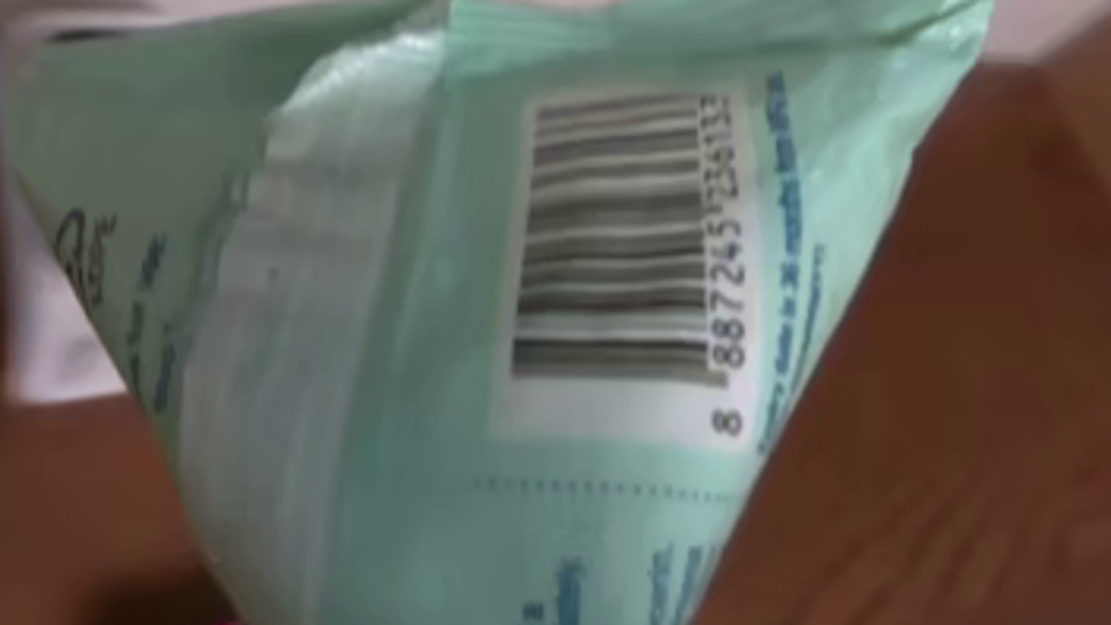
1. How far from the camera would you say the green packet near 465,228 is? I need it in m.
0.075m or so.
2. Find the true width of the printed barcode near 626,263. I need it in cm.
1.5cm wide.
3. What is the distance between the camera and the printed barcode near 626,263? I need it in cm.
The depth is 7.1cm.
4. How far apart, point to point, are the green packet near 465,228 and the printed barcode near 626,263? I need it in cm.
Roughly 1.2cm in a straight line.
